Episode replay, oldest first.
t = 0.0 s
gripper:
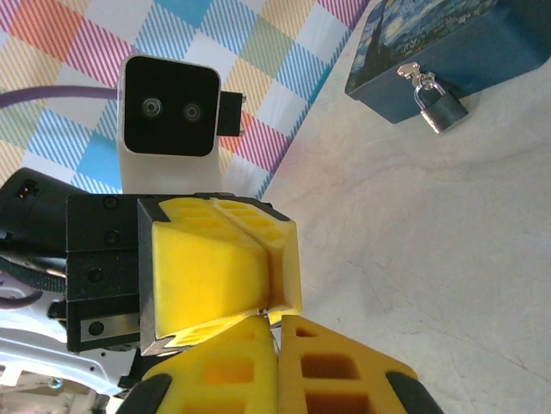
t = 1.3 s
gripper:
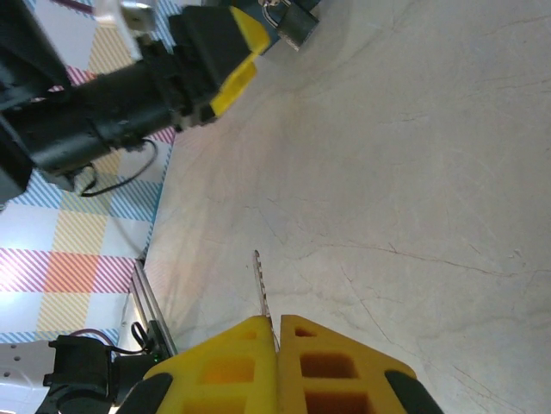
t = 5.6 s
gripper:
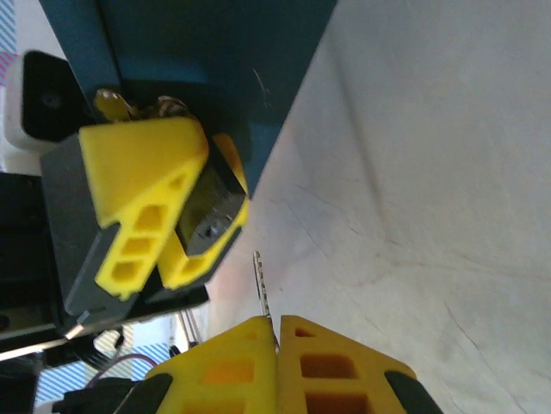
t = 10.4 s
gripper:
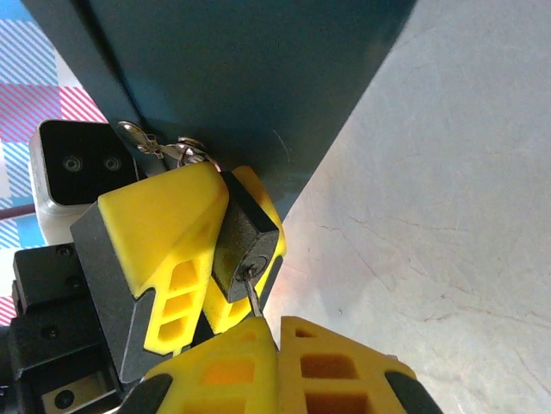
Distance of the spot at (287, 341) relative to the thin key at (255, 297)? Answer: ~3.4 cm.
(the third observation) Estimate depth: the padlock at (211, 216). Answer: ~10.4 cm.
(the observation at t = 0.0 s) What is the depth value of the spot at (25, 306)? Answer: ~26.9 cm.
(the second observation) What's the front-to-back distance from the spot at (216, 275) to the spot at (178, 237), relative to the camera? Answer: ~13.6 cm.
